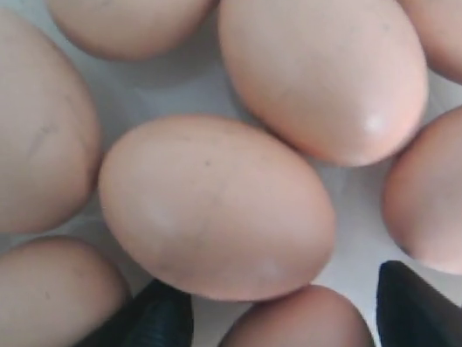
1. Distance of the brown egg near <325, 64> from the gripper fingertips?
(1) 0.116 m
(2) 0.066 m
(2)
